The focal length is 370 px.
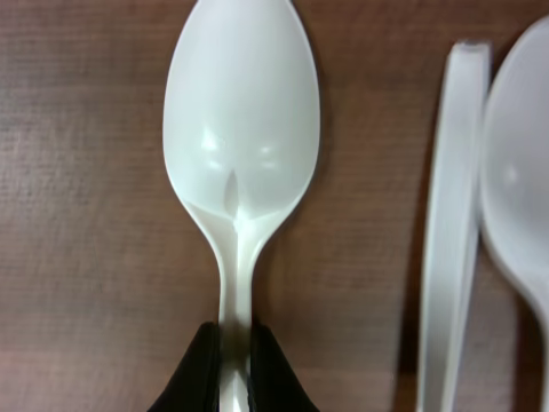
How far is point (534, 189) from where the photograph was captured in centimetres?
9.0

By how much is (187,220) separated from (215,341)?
30 mm

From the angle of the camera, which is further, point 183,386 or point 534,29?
point 534,29

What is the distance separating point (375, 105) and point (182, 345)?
7.8 centimetres

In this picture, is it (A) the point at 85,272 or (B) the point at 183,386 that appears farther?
(A) the point at 85,272

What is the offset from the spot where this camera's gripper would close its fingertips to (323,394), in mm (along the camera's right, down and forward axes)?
(23, 16, 6)

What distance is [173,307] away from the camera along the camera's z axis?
95 mm

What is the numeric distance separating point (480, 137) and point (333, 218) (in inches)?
1.47

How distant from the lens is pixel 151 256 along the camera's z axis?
0.093 meters

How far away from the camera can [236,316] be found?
91 mm

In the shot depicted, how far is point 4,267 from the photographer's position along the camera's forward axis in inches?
3.62

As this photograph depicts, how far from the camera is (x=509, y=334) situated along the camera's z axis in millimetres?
99

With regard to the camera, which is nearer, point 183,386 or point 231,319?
point 183,386

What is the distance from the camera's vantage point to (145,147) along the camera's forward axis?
0.089 m

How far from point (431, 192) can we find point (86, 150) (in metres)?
0.085

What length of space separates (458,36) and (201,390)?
0.092 meters

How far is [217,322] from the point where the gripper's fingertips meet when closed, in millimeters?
6

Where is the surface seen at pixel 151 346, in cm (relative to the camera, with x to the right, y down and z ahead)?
(-3.3, 3.8, 9.7)

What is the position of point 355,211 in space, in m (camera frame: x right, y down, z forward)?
(0.019, 0.001, 0.093)

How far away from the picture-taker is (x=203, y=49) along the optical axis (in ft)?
0.267

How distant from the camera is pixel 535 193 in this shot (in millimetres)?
90

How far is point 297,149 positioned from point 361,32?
0.100ft

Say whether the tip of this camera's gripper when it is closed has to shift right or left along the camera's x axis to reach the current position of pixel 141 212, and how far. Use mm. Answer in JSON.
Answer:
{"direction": "left", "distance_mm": 23}

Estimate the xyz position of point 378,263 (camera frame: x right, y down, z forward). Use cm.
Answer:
(2.5, 1.4, 9.5)

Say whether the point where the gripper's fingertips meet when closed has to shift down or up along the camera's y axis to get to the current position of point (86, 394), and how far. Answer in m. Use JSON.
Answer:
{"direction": "down", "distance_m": 0.018}
